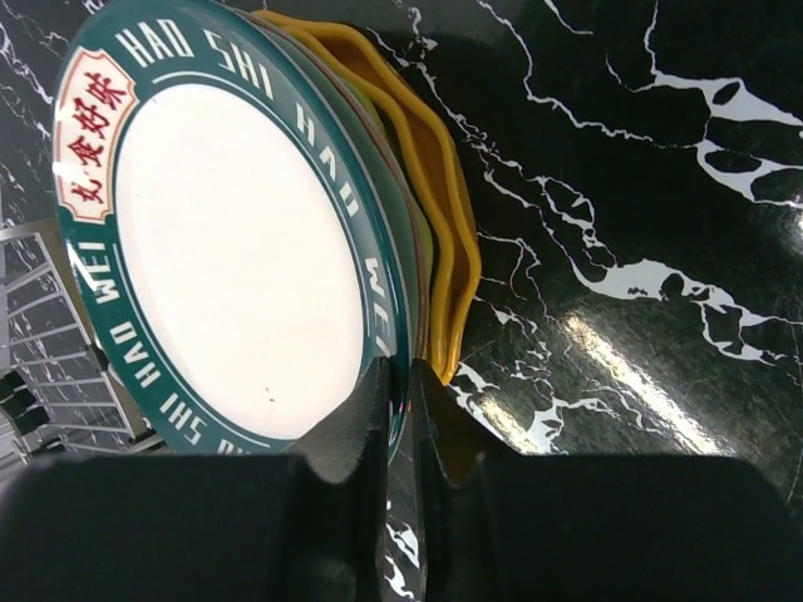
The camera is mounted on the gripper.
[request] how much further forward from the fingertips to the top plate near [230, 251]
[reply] 2.6 inches
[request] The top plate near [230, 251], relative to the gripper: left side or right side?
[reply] left
